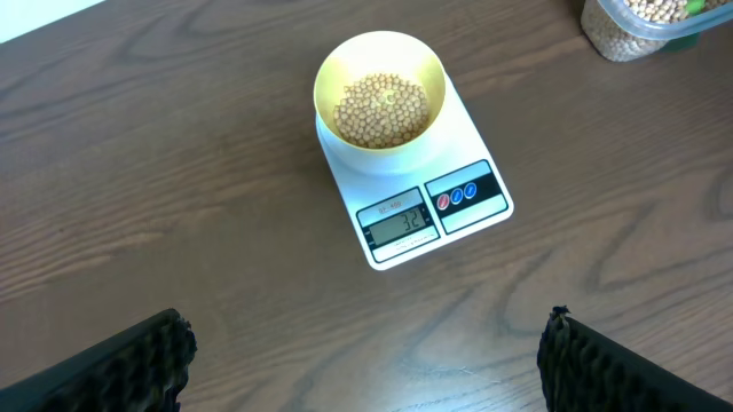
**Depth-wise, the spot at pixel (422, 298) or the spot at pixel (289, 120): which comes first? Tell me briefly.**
That would be the spot at pixel (422, 298).

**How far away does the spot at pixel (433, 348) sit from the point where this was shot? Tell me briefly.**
About 35 cm.

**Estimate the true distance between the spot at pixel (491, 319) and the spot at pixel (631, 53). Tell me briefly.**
~31 cm

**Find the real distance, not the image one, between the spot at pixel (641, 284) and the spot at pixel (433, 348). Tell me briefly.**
Roughly 20 cm.

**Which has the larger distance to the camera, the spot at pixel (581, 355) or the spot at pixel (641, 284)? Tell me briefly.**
The spot at pixel (641, 284).

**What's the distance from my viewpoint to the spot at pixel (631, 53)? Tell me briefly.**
Around 39 cm.

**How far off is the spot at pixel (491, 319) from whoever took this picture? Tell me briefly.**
It's about 35 cm away.

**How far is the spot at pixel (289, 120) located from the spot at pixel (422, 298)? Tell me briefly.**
About 24 cm apart.

